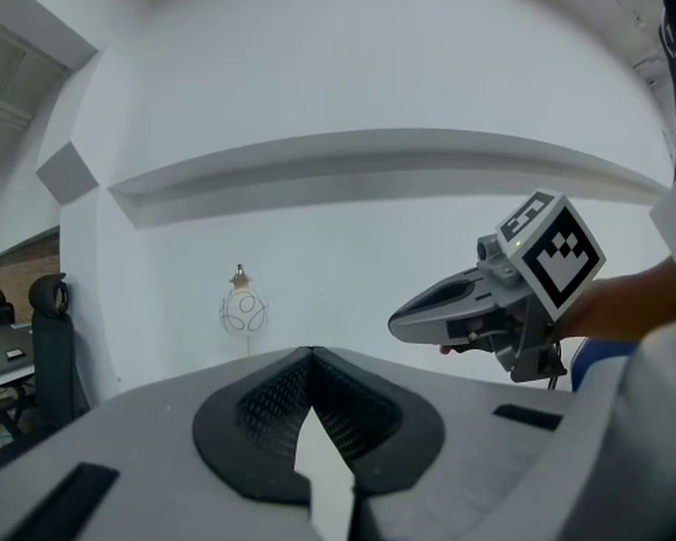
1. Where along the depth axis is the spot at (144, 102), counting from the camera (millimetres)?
approximately 418 mm
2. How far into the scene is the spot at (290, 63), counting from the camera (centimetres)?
approximately 42.7 cm
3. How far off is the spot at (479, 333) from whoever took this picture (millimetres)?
approximately 165 mm
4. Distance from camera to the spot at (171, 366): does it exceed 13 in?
yes
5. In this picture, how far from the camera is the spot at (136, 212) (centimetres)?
approximately 60.7 cm
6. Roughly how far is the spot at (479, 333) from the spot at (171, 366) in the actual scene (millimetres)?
approximately 1034 mm
